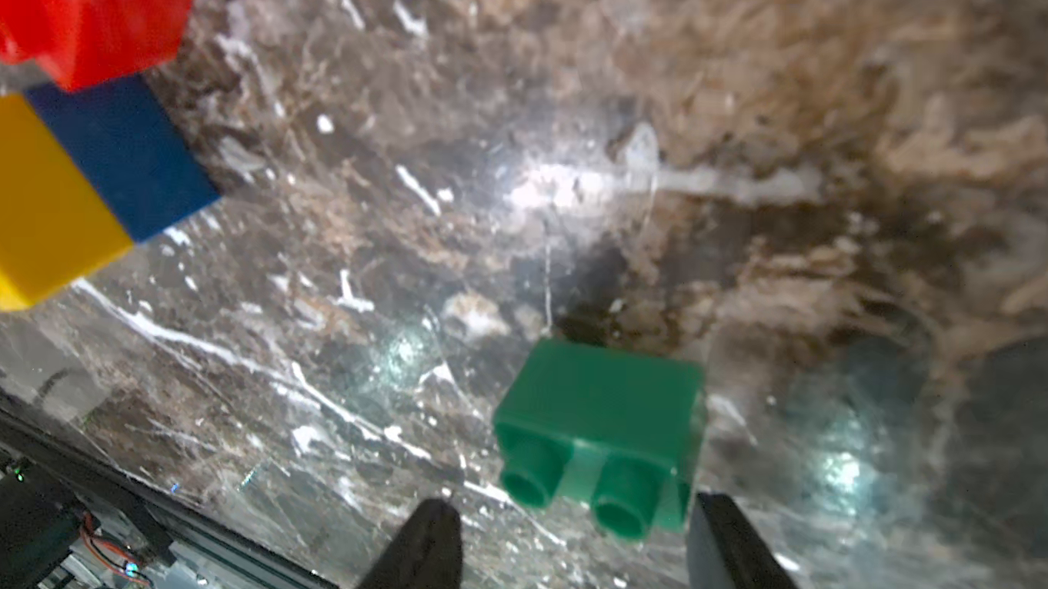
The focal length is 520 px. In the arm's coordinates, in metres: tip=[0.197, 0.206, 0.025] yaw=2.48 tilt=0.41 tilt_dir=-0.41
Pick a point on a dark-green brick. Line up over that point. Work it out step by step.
Dark-green brick: pixel (602, 408)
Spot straight below the gripper: (611, 442)
Error right in the image ≈ 0.002 m
Error up in the image ≈ 0.027 m
Image right, in the arm's axes = (cos(yaw), sin(yaw)) = (cos(2.48), sin(2.48)) = (-0.789, 0.614)
Image up, in the arm's axes = (-sin(yaw), cos(yaw)) = (-0.614, -0.789)
Move = error right × image right + error up × image up = 0.002 × (-0.789, 0.614) + 0.027 × (-0.614, -0.789) = (-0.018, -0.020) m
Goal = tip + move = (0.197, 0.206) + (-0.018, -0.020) = (0.179, 0.186) m
Length of the move = √((-0.018)² + (-0.020)²) = 0.027 m
Lined up already (within 0.02 m)? 0.027 ≥ 0.02, so no
